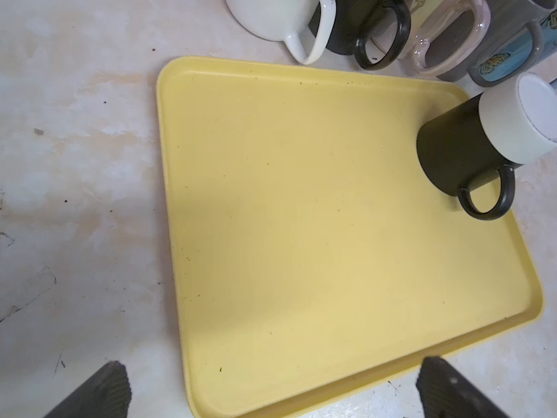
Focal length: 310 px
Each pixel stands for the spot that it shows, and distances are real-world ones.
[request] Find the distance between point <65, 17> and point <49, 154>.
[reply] 4.4 in
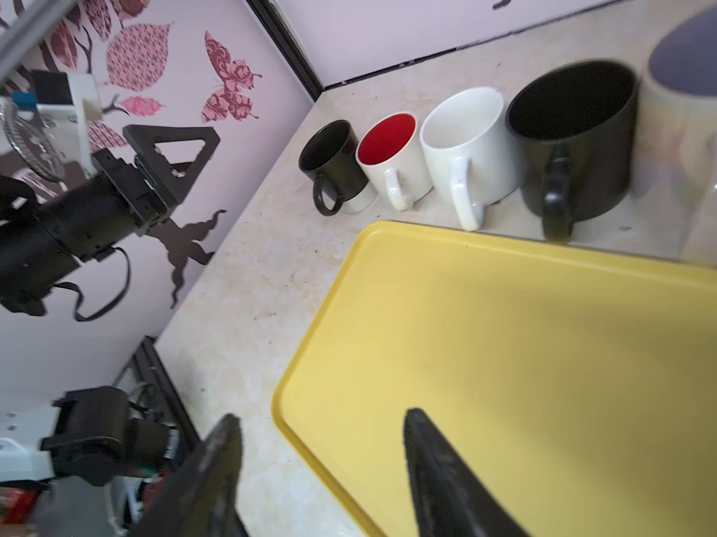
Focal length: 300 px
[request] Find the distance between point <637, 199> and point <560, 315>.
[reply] 4.3 in
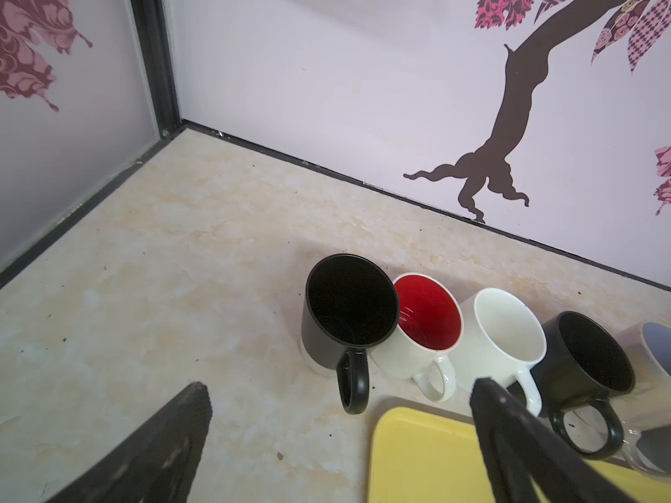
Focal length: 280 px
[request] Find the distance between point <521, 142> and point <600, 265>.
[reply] 13.3 in
